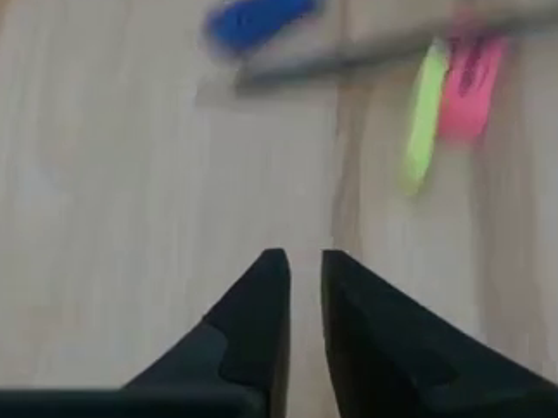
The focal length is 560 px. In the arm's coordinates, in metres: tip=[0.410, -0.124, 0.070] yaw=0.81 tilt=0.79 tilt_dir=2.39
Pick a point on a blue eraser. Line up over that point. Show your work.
Blue eraser: pixel (246, 21)
Where the gripper would land: (293, 339)
Error right in the picture ≈ -0.015 m
Error up in the picture ≈ 0.116 m
Picture right, in the arm's axes = (cos(yaw), sin(yaw)) = (cos(0.81), sin(0.81)) = (0.689, 0.724)
Picture up, in the arm's axes = (-sin(yaw), cos(yaw)) = (-0.724, 0.689)
Move = error right · picture right + error up · picture up = -0.015 · (0.689, 0.724) + 0.116 · (-0.724, 0.689) = (-0.094, 0.069) m
New position = tip + move = (0.410, -0.124) + (-0.094, 0.069) = (0.316, -0.055) m
Length of the move = √((-0.094)² + 0.069²) = 0.117 m
Already lined up (within 0.02 m)? 0.117 ≥ 0.02, so no
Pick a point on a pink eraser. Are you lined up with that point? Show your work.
Pink eraser: pixel (477, 54)
Where the gripper would land: (293, 339)
Error right in the picture ≈ 0.070 m
Error up in the picture ≈ 0.099 m
Picture right, in the arm's axes = (cos(yaw), sin(yaw)) = (cos(0.81), sin(0.81)) = (0.689, 0.724)
Picture up, in the arm's axes = (-sin(yaw), cos(yaw)) = (-0.724, 0.689)
Move = error right · picture right + error up · picture up = 0.070 · (0.689, 0.724) + 0.099 · (-0.724, 0.689) = (-0.023, 0.119) m
New position = tip + move = (0.410, -0.124) + (-0.023, 0.119) = (0.387, -0.005) m
Length of the move = √((-0.023)² + 0.119²) = 0.121 m
Lined up (within 0.02 m)? 0.121 ≥ 0.02, so no
